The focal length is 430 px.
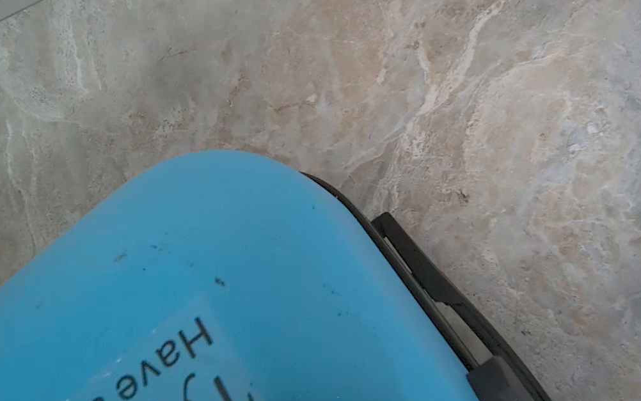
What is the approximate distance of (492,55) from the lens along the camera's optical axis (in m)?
0.28

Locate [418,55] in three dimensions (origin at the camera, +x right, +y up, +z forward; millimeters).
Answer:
(68, 93, 291)

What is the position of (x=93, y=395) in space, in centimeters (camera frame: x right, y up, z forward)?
(-5.5, -4.4, 11.0)

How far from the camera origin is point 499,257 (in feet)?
0.89

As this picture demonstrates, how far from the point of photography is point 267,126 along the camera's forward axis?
317mm

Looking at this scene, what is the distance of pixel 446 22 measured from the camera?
0.29 meters

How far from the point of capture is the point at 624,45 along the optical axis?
25.9 centimetres

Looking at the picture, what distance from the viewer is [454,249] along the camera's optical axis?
0.28 metres

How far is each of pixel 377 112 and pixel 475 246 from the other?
0.11 meters

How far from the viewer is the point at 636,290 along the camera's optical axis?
0.25 meters

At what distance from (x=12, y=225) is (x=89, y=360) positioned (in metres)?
0.32

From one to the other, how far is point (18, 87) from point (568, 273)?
1.458ft

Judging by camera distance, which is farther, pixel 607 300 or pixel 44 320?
pixel 607 300

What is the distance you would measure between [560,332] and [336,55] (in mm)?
227

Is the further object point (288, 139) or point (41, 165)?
point (41, 165)

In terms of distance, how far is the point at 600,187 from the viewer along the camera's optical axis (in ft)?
0.85

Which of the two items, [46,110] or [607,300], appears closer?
[607,300]
